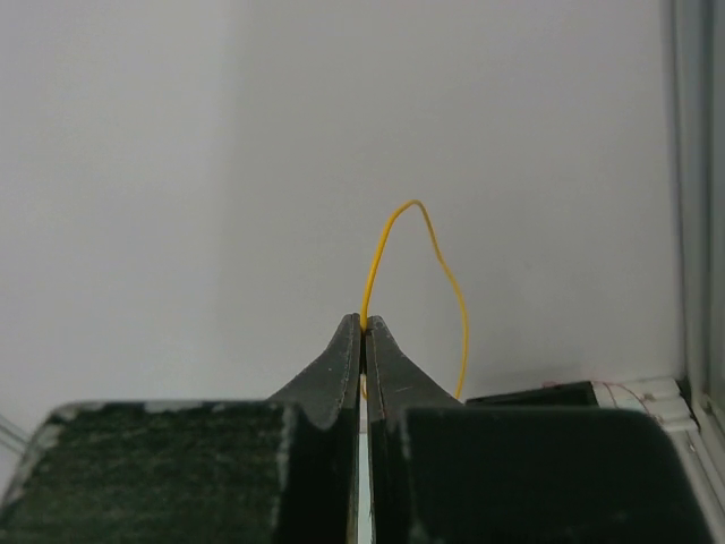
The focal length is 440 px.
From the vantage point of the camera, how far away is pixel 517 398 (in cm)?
51.2

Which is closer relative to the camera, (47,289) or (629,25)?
(629,25)

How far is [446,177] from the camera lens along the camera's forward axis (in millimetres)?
417

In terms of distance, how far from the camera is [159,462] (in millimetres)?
32

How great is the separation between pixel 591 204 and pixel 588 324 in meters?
0.163

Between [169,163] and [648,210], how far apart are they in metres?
0.467

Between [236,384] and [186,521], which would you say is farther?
[236,384]

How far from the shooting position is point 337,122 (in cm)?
39.6

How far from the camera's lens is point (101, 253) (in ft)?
1.753

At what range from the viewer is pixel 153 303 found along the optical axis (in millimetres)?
581

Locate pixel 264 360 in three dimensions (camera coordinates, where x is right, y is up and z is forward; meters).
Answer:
(-0.147, -0.122, 0.629)

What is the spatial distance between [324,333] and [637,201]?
0.379m

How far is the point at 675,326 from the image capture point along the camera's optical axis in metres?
0.497

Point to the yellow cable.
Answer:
[414, 202]

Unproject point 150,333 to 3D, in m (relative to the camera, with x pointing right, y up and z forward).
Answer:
(-0.308, -0.083, 0.623)

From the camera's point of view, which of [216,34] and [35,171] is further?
[35,171]

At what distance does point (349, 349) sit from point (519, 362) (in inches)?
20.00

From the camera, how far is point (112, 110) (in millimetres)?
413
